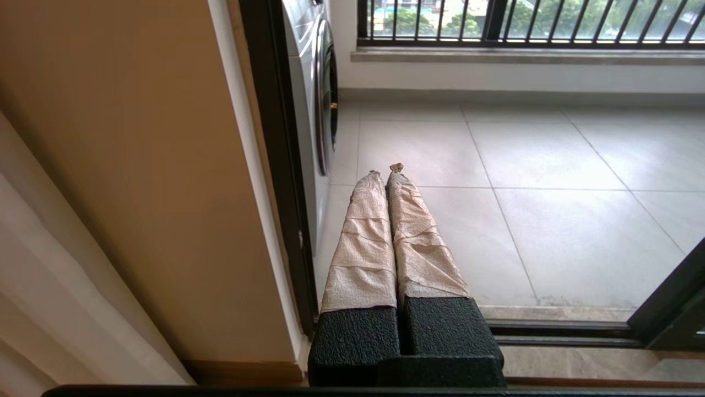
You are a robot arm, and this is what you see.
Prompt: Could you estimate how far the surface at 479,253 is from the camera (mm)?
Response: 1355 millimeters

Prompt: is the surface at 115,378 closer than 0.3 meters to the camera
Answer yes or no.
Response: no

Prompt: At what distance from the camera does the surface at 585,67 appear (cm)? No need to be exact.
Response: 211 centimeters

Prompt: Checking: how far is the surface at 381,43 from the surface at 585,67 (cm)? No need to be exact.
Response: 123 centimeters

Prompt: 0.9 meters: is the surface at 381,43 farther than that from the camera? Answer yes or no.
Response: yes

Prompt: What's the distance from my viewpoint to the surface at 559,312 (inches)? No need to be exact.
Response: 44 inches

